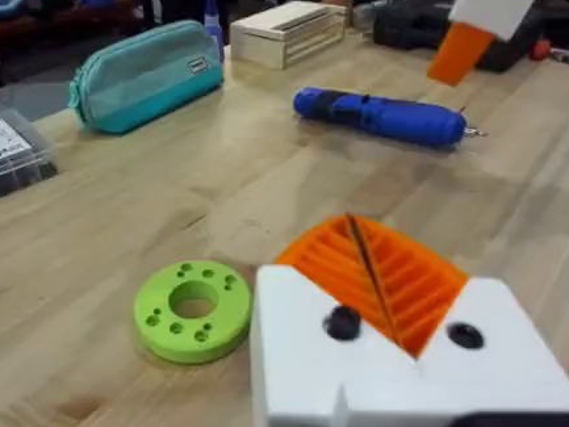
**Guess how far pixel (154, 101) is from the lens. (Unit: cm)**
Estimated at 61.8 cm.

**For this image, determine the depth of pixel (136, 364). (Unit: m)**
0.332 m or so.

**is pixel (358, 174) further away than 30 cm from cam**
yes

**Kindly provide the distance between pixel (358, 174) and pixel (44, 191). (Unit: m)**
Estimated: 0.343 m.

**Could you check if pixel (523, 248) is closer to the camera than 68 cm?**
yes

